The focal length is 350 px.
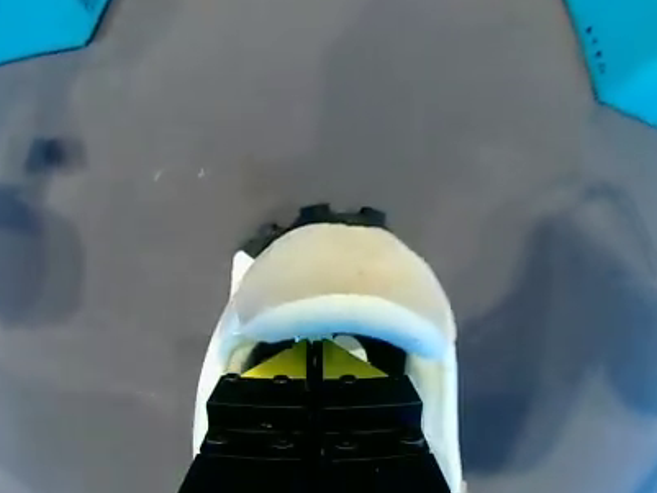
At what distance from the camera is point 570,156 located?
0.200m

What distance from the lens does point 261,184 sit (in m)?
0.182

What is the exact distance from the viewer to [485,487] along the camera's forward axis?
0.183 meters

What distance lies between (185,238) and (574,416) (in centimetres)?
30.1

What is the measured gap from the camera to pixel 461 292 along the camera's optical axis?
0.188 m

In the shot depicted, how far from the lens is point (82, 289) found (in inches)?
6.69

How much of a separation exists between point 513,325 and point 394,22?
212 millimetres

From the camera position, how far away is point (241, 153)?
182 mm

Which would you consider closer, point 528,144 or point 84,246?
point 84,246

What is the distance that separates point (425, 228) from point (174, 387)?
0.553ft

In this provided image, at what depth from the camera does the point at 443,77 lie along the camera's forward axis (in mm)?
194

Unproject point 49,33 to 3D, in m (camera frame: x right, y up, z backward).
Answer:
(-0.202, 0.149, -0.151)

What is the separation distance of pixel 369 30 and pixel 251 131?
104mm

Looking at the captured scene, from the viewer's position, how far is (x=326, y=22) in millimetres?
190

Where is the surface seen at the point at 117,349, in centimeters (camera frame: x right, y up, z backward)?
(-12.3, -6.4, -17.0)

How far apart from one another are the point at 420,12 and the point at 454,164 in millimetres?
116

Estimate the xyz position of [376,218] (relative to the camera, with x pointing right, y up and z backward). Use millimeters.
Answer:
(25, 15, -183)

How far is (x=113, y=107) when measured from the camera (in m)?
0.177

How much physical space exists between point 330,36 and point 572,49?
0.714ft

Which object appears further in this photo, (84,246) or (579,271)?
(579,271)
